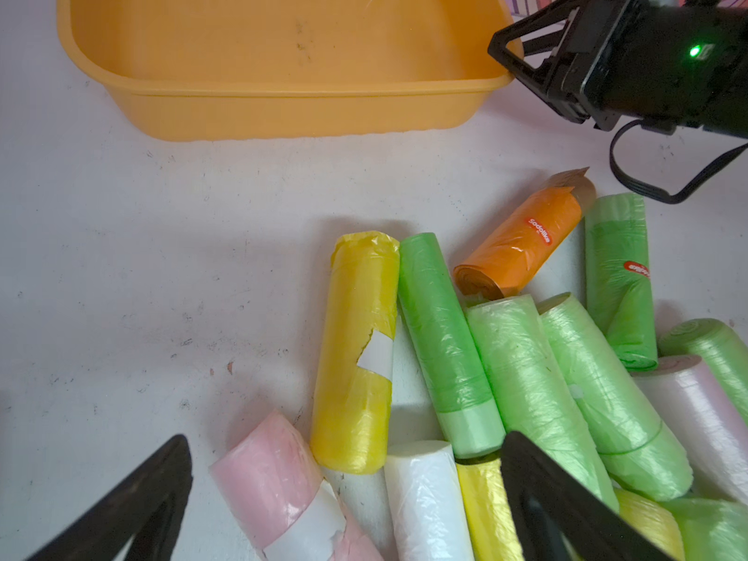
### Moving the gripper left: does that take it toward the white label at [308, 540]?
yes

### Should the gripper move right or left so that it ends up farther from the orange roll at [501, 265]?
left

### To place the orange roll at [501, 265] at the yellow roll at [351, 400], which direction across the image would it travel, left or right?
left

